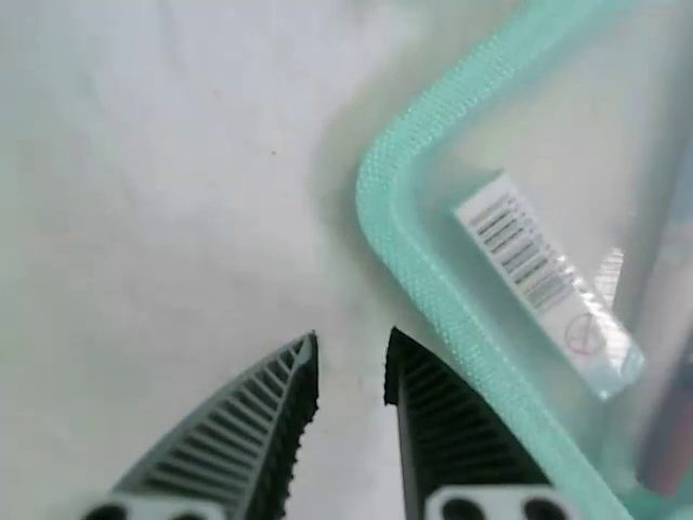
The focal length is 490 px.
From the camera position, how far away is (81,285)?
5.62 inches

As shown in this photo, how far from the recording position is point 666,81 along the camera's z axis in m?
0.137

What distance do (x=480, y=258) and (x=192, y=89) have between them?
0.094 m

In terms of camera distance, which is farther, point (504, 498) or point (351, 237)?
point (351, 237)

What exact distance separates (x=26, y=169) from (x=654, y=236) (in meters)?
0.180

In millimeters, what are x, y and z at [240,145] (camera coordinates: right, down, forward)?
(-26, -29, 133)

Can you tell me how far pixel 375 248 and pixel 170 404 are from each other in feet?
0.262

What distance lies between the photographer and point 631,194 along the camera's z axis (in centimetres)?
14.6

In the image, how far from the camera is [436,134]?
136mm

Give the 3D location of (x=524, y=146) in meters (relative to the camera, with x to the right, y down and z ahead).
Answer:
(0.054, -0.031, 0.143)

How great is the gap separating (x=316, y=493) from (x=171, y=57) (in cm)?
13.9

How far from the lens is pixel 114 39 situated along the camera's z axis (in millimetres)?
123

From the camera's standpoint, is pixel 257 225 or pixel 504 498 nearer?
pixel 504 498

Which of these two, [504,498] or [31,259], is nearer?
[504,498]

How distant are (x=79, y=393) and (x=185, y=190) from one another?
74 millimetres

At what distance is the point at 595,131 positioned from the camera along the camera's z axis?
0.141m

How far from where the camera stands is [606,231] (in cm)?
14.9

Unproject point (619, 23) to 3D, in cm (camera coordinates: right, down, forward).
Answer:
(7.6, -6.2, 13.2)

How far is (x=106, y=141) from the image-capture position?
0.131 m

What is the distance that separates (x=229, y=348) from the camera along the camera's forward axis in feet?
0.487

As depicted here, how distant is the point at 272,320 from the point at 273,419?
0.050m
